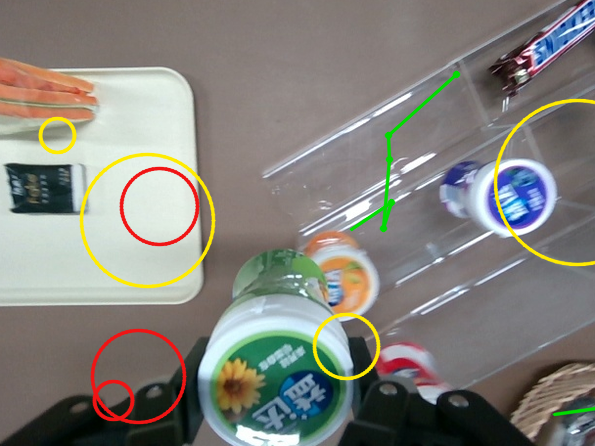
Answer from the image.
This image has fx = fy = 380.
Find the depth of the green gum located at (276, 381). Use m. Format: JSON {"value_m": 0.128}
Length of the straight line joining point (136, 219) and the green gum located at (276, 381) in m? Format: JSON {"value_m": 0.366}
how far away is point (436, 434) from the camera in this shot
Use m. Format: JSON {"value_m": 0.093}
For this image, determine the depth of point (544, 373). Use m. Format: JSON {"value_m": 0.452}
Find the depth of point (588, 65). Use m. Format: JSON {"value_m": 0.401}
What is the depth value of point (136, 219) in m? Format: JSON {"value_m": 0.441}
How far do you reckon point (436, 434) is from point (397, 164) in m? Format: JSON {"value_m": 0.361}
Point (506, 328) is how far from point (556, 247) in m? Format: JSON {"value_m": 0.111}
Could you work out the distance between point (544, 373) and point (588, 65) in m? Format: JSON {"value_m": 0.363}
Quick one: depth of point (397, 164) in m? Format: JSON {"value_m": 0.424}
